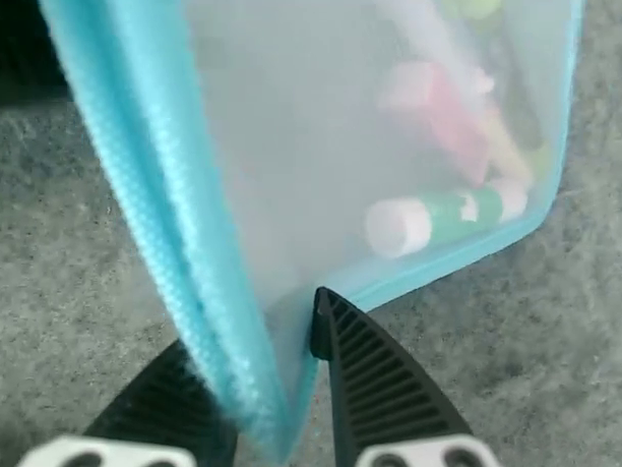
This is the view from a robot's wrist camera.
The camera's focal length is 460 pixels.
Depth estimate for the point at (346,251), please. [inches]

approximately 6.7 inches

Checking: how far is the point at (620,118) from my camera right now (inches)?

approximately 8.7 inches

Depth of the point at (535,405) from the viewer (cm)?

approximately 23.2 centimetres

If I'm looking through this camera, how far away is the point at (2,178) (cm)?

approximately 19.0 centimetres

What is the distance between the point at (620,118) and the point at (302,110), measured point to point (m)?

approximately 0.164 metres

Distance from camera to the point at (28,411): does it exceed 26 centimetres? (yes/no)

no

